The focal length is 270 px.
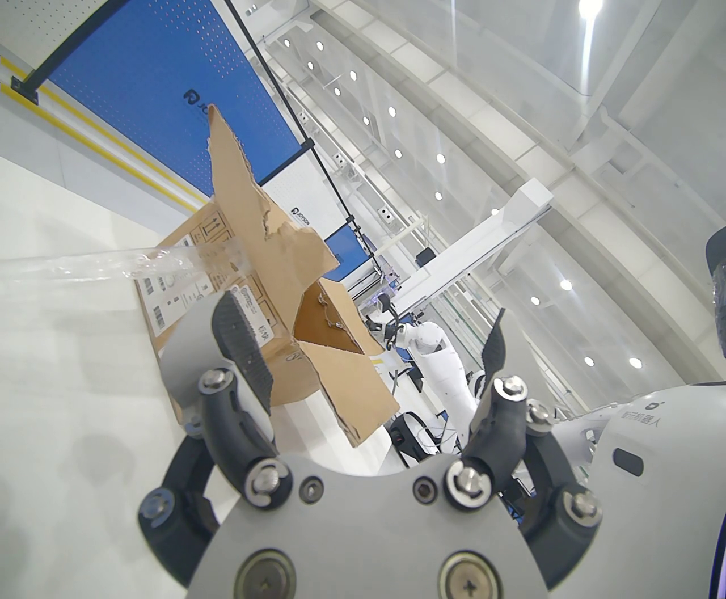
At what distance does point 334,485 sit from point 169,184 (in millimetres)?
2717

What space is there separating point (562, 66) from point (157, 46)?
4.984 metres

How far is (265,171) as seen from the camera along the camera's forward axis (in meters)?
2.457

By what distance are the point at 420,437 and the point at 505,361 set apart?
3056 mm

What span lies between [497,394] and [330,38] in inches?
359.27

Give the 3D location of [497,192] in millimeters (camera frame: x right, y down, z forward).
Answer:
(2548, -2139, 5321)

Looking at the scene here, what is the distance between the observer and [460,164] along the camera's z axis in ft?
18.529

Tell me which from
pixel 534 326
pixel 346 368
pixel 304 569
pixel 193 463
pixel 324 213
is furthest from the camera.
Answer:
pixel 534 326

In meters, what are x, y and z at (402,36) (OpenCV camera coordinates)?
(0.700, -5.611, 5.450)

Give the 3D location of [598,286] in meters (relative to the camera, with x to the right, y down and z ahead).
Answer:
(4.225, -0.255, 4.838)

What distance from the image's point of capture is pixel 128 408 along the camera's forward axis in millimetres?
250

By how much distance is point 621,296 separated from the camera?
182.23 inches

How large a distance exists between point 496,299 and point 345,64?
6.973 m

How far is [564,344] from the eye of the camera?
6.255m

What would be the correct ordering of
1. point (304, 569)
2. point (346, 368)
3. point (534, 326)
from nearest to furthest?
1. point (304, 569)
2. point (346, 368)
3. point (534, 326)

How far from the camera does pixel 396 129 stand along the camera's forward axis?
662.1 cm

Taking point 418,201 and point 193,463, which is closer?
point 193,463

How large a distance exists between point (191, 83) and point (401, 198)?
236.15 inches

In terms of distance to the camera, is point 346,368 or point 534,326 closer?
point 346,368

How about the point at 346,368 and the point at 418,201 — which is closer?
the point at 346,368

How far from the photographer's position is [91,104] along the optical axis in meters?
1.422

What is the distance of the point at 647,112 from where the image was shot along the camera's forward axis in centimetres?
313.4

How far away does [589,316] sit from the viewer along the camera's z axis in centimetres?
531.5
